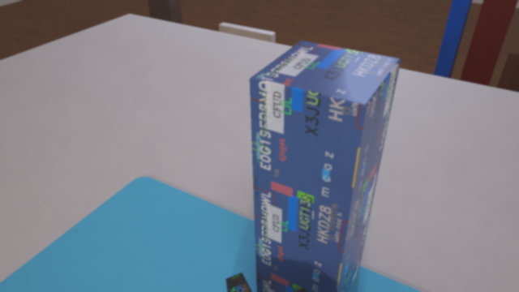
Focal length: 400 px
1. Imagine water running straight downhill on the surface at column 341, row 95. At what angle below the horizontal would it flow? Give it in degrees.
2
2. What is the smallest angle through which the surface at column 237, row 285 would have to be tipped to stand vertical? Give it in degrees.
90
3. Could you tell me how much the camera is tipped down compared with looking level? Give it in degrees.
35
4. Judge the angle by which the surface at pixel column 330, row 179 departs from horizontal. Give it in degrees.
90
